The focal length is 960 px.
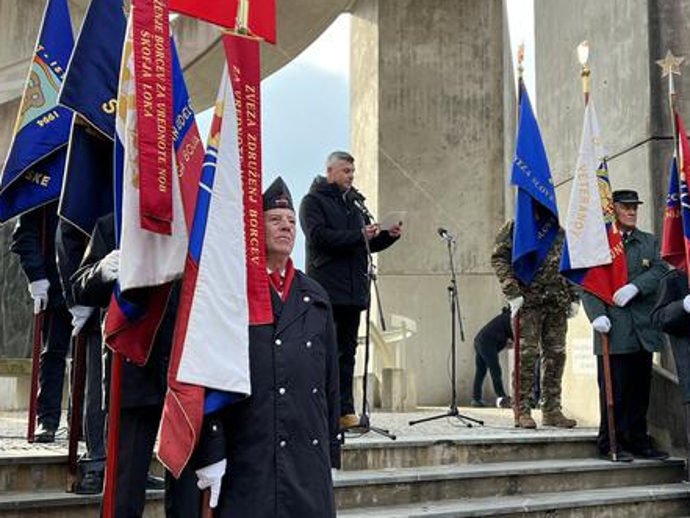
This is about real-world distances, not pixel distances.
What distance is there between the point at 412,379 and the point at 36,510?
682cm

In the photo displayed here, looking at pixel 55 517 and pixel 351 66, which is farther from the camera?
pixel 351 66

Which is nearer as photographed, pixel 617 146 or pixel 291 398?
pixel 291 398

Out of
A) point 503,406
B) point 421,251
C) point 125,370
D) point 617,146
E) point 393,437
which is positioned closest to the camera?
point 125,370

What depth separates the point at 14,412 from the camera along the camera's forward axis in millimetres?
9760

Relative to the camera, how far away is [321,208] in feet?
20.0

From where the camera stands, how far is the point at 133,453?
3891 millimetres

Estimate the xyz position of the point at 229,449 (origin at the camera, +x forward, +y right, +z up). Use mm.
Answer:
(3327, -392, -651)

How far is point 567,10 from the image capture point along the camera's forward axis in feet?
29.6

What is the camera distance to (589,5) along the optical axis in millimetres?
8533

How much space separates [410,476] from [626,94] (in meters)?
4.15

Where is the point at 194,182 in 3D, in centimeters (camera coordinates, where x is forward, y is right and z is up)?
(369, -57, 29)

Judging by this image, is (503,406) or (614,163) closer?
(614,163)

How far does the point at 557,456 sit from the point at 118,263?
358 centimetres

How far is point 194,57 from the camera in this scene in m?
13.0

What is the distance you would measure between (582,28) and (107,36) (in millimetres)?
5454

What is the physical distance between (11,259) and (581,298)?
10.1 m

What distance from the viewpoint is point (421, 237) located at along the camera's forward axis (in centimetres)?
1386

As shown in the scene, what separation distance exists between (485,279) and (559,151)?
500 centimetres

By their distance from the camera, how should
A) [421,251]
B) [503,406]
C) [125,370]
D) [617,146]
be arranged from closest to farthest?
[125,370] < [617,146] < [503,406] < [421,251]

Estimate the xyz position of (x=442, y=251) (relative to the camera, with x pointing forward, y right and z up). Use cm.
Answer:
(1387, 141, 11)

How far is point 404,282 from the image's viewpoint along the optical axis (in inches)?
542

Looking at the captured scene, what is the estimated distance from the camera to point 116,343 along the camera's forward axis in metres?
3.63
